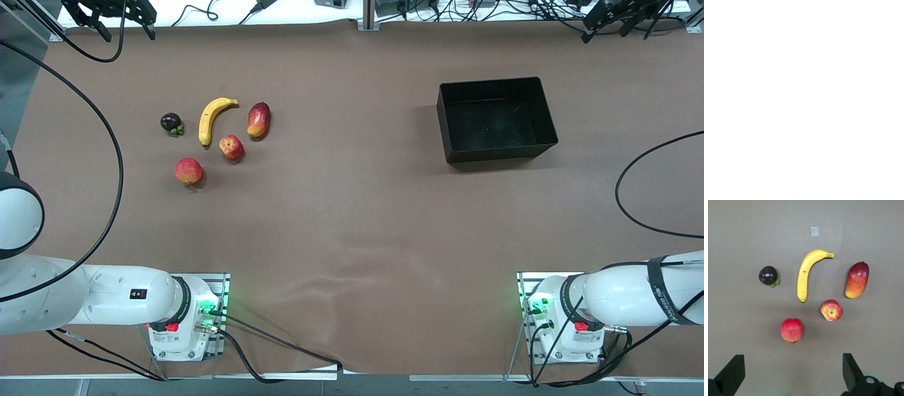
**The distance from the gripper fingertips to the banana near (805, 275) is what?**
Looks like 392 mm.

